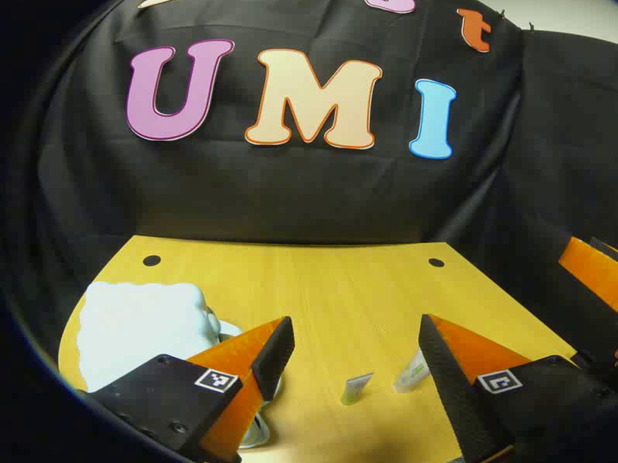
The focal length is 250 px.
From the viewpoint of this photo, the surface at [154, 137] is 61.0 centimeters away.
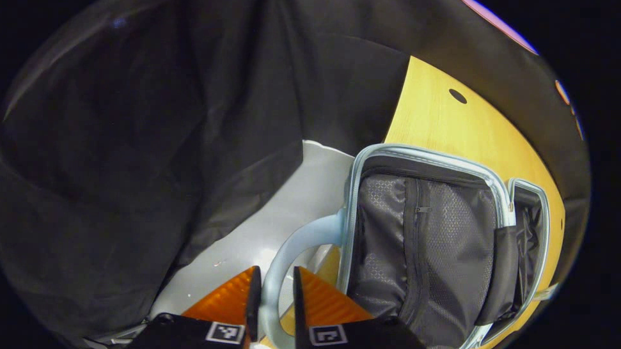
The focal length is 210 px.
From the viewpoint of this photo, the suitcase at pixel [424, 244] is 16.1 centimeters away.
